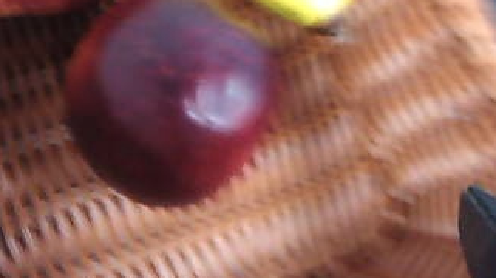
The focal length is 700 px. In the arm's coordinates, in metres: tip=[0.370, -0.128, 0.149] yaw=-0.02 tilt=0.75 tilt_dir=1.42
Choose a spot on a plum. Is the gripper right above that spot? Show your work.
Plum: at (170, 93)
Going straight down, the gripper lands at: (192, 263)
Offset right in the picture ≈ -0.011 m
Offset up in the picture ≈ 0.038 m
Picture right, in the arm's axes = (cos(yaw), sin(yaw)) = (cos(-0.02), sin(-0.02)) = (1.000, -0.020)
Picture up, in the arm's axes = (-sin(yaw), cos(yaw)) = (0.020, 1.000)
Move = offset right × picture right + offset up × picture up = -0.011 × (1.000, -0.020) + 0.038 × (0.020, 1.000) = (-0.010, 0.038) m
New position = tip + move = (0.370, -0.128) + (-0.010, 0.038) = (0.360, -0.090) m
Distance to move = √((-0.010)² + 0.038²) = 0.039 m
Lined up (within 0.02 m)? 0.039 ≥ 0.02, so no
